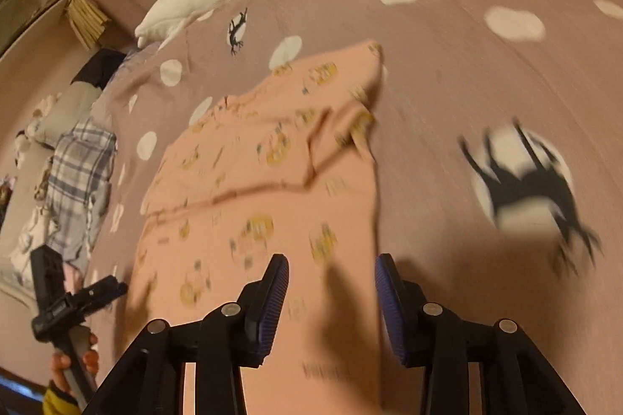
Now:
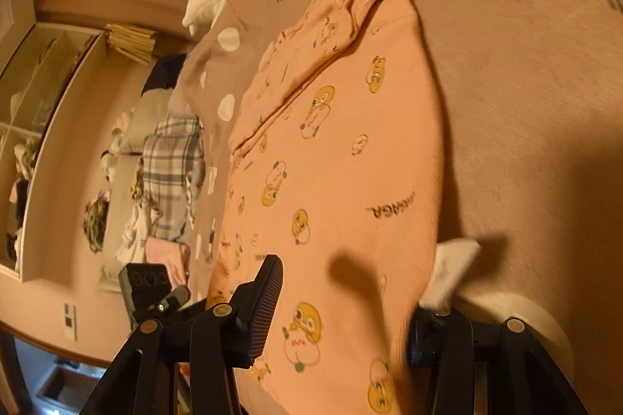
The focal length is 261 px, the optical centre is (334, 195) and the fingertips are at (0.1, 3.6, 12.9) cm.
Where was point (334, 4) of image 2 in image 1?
[293, 118]
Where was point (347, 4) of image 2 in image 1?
[309, 135]
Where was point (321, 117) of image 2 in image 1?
[256, 250]
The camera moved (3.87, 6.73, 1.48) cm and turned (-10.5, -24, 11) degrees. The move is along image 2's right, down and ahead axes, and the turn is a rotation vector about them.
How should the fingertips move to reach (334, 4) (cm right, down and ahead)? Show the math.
In image 1: (293, 118)
Lens distortion: too large to triangulate
Depth by eye ≈ 19.5 cm
Right of the camera ≈ -0.1 cm
Down from the camera ≈ -17.7 cm
Offset = (right, down, depth) - fingertips = (-0.1, -17.7, 19.5) - (0.1, 3.6, 12.9) = (-0.2, -21.3, 6.6) cm
Between the fingers? no
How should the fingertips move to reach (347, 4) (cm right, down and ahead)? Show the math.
In image 1: (309, 135)
Lens distortion: too large to triangulate
Depth by eye ≈ 16.6 cm
Right of the camera ≈ 1.0 cm
Down from the camera ≈ -15.1 cm
Offset = (right, down, depth) - fingertips = (1.0, -15.1, 16.6) - (0.1, 3.6, 12.9) = (0.9, -18.7, 3.7) cm
Between the fingers? no
